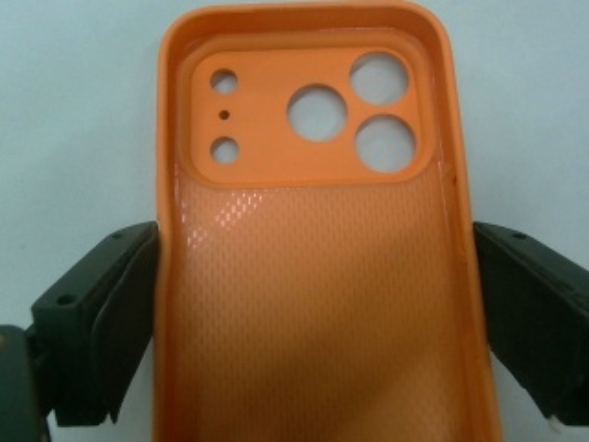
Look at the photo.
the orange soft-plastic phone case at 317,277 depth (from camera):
0.091m
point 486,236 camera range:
0.084m
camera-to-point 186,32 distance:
0.094m
